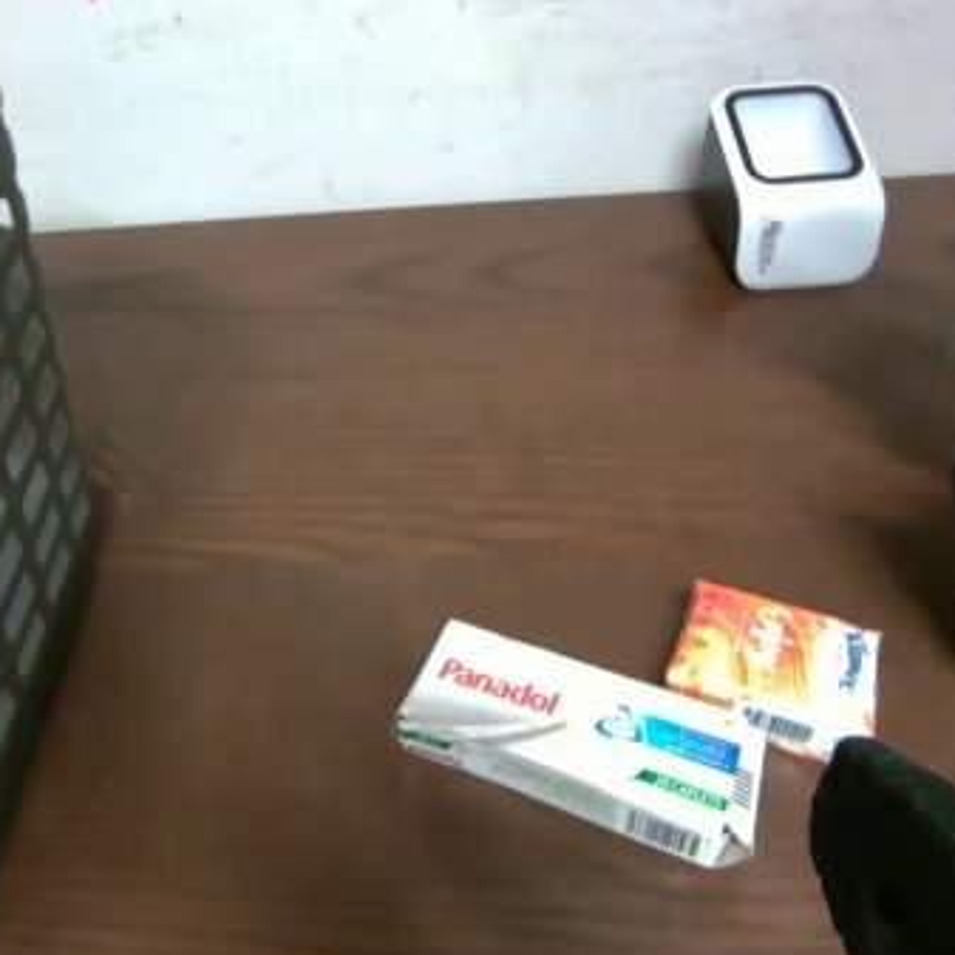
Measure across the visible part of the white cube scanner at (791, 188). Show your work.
Actual size ~ 12.8 cm
Edge pixels: (786, 87), (797, 287)
Apparent size = sqrt((797 - 786)**2 + (287 - 87)**2) = 200 px
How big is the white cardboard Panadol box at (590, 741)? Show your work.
Actual size ~ 12.6 cm
Edge pixels: (420, 676), (756, 805)
Apparent size = sqrt((756 - 420)**2 + (805 - 676)**2) = 360 px
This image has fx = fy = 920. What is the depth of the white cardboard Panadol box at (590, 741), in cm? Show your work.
Distance from the camera = focal length * actual size / apparent size = 920 * 12.6 / 360 = 32.2 cm
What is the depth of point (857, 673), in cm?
35.0
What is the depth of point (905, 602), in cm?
39.8
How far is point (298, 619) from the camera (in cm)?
41.1
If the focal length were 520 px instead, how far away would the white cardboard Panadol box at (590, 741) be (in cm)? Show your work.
Distance from the camera = focal length * actual size / apparent size = 520 * 12.6 / 360 = 18.2 cm
